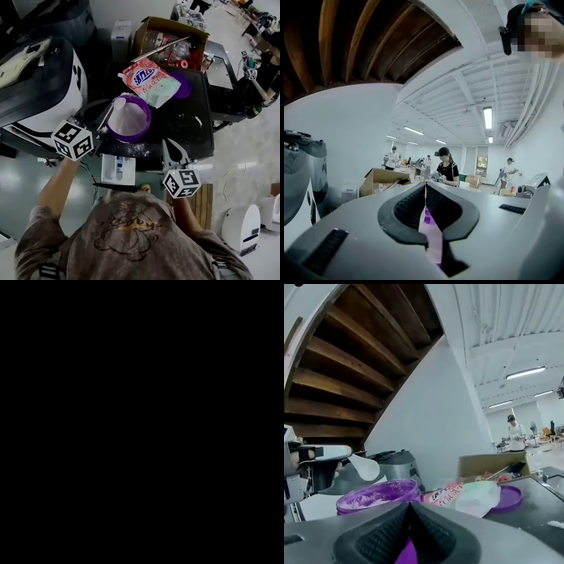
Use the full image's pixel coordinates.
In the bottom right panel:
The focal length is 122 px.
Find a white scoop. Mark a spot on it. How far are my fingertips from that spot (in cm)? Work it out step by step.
Where the fingertips would meet: at (406, 499), depth ~ 10.7 cm
White scoop: at (366, 467), depth ~ 25.8 cm
Ahead = object depth - fingertip depth = 25.8 - 10.7 = 15.1 cm
Right of the fingertips ~ -9.8 cm
Down from the fingertips ~ 0.3 cm
Total distance = sqrt(ahead**2 + right**2 + down**2) = sqrt(15.1**2 + (-9.8)**2 + 0.3**2) = 18.0 cm
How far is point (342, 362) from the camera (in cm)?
86.3
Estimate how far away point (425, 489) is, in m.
1.558
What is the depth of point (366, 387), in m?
1.356
